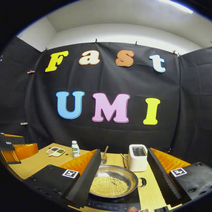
**Distance between the surface at (89, 107) and the surface at (49, 120) please
Give it in cm. Number only.**
50.5

**Distance between the surface at (106, 110) and the surface at (119, 42) please
Give it in cm. Number only.**
99.2

**Distance between the surface at (169, 100) and the surface at (117, 125) please
Give it in cm. Number only.**
64.8

